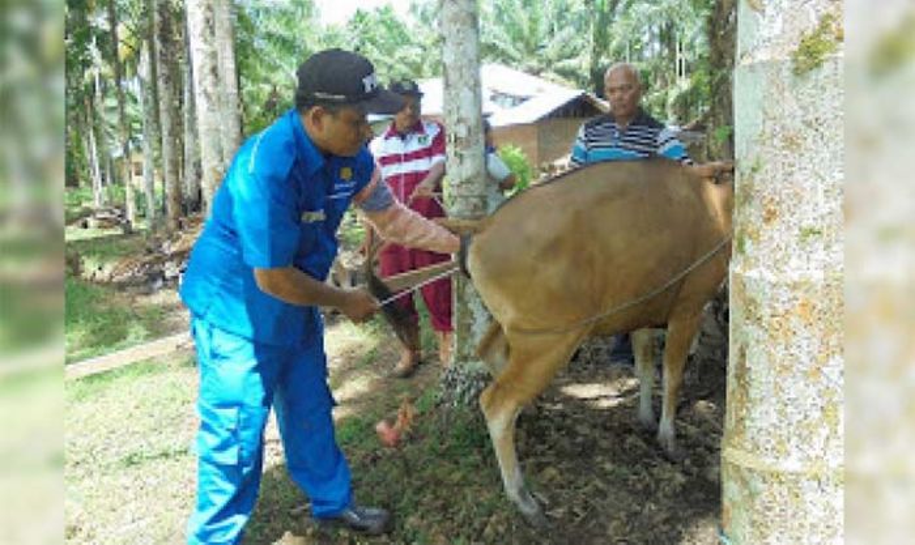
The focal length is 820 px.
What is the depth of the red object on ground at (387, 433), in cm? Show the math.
Opposite edges: (387, 420), (387, 446)
True size ≈ 13.8 cm
Apparent size = 446 − 420 = 26 px
Distance = focal length × true size ÷ apparent size = 820 × 13.8 ÷ 26 = 435.2 cm
